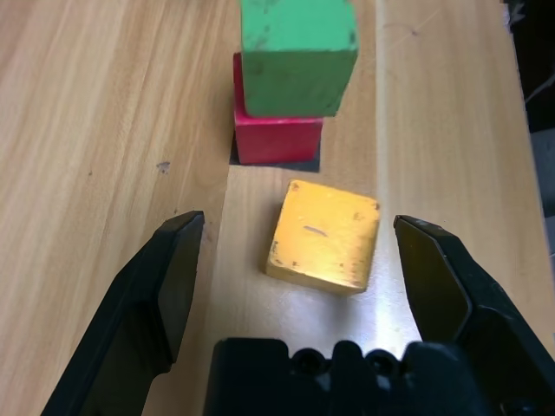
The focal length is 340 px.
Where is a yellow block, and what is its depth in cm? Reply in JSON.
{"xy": [323, 237], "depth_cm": 13.4}
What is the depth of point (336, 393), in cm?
5.6
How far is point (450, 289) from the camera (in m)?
0.09
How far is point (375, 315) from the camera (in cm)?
16.2
